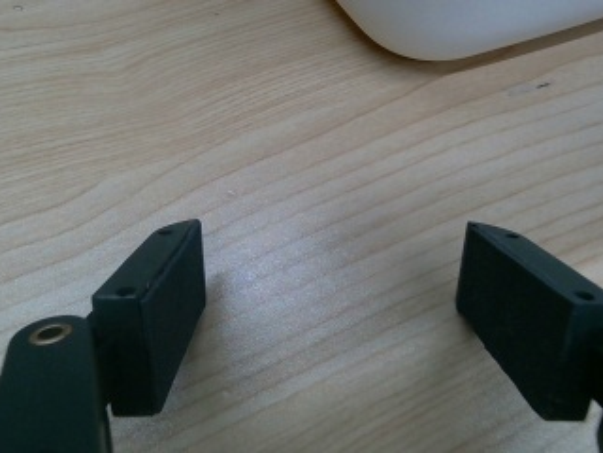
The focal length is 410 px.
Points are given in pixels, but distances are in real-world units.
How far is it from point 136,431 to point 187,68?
118mm

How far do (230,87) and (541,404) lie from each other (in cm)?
12.7

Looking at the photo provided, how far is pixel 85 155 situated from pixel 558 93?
163 mm

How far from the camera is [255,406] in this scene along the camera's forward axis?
0.312 ft

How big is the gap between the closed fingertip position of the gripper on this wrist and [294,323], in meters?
0.021

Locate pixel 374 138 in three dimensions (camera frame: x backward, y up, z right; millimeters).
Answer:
(-134, 29, 24)

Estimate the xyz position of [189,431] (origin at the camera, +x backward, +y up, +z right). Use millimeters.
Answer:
(-92, -47, -26)

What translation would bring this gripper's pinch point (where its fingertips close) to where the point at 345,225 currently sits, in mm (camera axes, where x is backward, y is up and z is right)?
(-5, 8, 6)

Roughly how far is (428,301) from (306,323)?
33mm

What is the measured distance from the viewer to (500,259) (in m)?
0.077

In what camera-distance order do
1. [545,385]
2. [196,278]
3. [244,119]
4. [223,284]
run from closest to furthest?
[545,385]
[196,278]
[223,284]
[244,119]

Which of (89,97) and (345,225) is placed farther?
(89,97)

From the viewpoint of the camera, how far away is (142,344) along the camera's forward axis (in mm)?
65

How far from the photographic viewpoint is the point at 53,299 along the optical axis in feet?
0.347

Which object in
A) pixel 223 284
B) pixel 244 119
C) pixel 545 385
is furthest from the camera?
pixel 244 119

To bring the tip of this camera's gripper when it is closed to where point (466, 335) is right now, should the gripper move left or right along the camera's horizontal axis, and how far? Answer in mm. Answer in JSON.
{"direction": "right", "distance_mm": 35}

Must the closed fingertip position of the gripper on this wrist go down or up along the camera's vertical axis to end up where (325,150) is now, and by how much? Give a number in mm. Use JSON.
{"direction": "up", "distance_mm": 32}

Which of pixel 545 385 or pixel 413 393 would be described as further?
pixel 413 393

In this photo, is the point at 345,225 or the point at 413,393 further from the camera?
the point at 345,225

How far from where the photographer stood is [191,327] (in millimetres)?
85

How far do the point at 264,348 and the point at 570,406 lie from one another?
0.063 meters

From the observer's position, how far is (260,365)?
9.9 cm

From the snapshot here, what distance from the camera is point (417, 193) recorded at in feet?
0.408

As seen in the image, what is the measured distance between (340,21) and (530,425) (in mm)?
149

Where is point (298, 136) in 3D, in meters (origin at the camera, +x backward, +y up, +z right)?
(-0.134, 0.029, -0.001)

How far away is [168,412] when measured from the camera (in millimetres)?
94

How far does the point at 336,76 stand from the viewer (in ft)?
0.486
